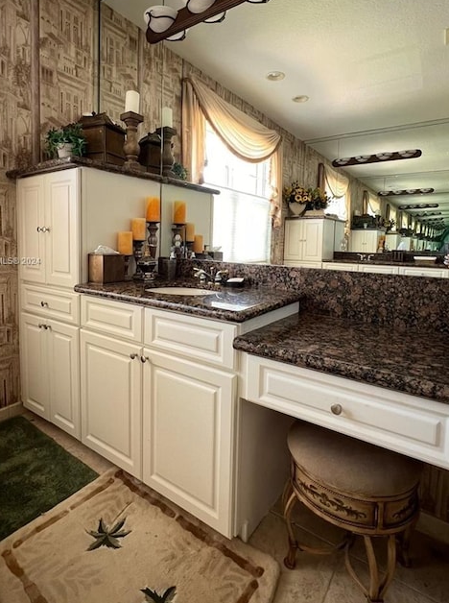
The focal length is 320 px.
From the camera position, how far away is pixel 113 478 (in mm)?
1633

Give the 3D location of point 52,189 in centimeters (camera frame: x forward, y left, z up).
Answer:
(168, 95, 63)

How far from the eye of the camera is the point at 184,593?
1161 millimetres

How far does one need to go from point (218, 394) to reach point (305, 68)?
1.49 m

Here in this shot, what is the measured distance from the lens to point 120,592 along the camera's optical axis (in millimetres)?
1159

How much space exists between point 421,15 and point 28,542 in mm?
2440

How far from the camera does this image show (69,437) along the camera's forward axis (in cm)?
192

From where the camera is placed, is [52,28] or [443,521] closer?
[443,521]

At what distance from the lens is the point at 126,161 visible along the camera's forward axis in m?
1.91

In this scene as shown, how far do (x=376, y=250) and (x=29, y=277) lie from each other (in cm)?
190

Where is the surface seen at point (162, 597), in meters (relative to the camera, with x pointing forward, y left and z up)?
(1.15, 0.20, -0.93)

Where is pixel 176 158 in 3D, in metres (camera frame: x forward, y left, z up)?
(1.92, 0.31, 0.92)

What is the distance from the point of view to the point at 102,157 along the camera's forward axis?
5.88 ft

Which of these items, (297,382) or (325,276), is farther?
(325,276)

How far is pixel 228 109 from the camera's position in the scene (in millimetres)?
1659

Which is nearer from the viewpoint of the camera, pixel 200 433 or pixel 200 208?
pixel 200 433

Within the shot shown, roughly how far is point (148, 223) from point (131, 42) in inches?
52.0

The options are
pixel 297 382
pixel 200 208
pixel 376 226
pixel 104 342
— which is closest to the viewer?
pixel 297 382

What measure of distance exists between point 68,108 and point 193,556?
8.11ft

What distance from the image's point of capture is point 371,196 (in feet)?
4.10

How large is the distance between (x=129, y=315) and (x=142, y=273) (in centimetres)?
54

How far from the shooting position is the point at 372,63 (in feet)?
3.90

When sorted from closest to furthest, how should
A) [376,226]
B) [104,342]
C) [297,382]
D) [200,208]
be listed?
1. [297,382]
2. [376,226]
3. [104,342]
4. [200,208]
